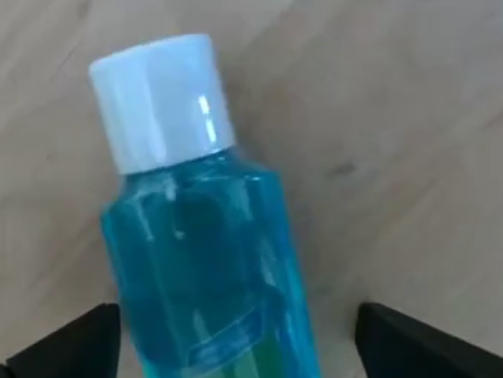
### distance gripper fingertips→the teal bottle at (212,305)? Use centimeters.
2.9

